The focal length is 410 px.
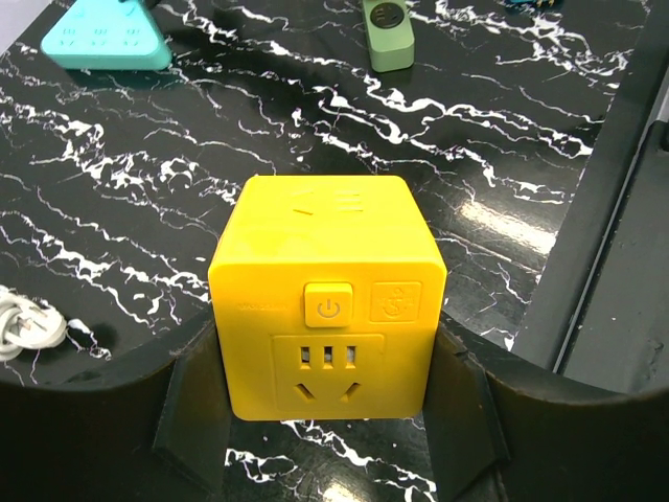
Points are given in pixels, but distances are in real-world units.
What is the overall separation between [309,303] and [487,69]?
0.430 m

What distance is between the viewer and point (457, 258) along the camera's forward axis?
370mm

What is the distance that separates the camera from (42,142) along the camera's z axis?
1.550 feet

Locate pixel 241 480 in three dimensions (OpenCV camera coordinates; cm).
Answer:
(-7.7, 18.4, 33.0)

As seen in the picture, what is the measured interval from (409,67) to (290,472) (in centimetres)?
41.7

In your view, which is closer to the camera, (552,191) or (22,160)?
(552,191)

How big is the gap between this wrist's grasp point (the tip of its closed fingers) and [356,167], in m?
0.285

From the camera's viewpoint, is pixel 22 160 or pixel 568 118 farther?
pixel 22 160

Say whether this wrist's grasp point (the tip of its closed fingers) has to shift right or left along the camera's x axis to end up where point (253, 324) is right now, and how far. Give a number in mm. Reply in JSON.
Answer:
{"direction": "left", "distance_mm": 19}

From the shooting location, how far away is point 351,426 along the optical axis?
334mm

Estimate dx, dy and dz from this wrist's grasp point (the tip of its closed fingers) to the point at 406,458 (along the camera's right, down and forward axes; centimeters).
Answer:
(5.8, 14.3, 17.3)

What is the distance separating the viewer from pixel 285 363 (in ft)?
0.367

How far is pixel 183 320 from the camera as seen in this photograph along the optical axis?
381 millimetres

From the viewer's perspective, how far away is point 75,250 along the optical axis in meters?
0.419

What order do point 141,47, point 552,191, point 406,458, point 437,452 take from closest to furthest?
point 437,452 → point 406,458 → point 552,191 → point 141,47

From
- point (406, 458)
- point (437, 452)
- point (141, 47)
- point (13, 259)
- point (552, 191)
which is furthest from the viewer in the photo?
point (141, 47)

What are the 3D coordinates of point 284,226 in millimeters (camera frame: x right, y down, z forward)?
(-14, -8, 110)

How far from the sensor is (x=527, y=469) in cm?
6.4

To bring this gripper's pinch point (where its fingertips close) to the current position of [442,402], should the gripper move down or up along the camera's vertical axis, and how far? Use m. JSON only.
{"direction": "down", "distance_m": 0.019}

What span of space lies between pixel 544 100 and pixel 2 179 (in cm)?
60.1

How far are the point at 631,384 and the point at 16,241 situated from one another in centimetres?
59.8

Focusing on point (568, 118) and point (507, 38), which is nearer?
point (568, 118)

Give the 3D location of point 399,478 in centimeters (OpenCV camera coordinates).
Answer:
(5.0, 17.6, 31.8)

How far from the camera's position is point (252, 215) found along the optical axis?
0.116 meters

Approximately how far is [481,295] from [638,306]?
0.127 m

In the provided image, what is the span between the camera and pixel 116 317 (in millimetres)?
389

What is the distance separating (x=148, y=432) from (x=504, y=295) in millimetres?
339
